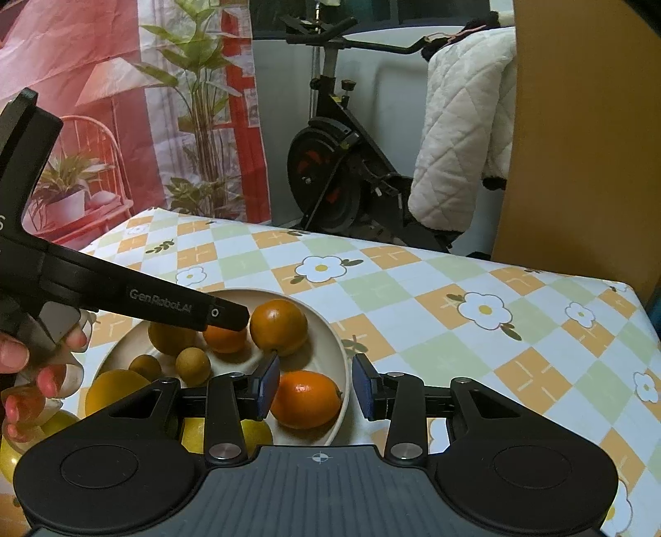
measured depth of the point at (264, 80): 120.2 centimetres
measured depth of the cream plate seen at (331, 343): 21.7 centimetres
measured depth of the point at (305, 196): 136.6 centimetres
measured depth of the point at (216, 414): 7.2 centimetres
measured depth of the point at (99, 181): 73.0 centimetres
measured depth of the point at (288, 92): 130.0 centimetres
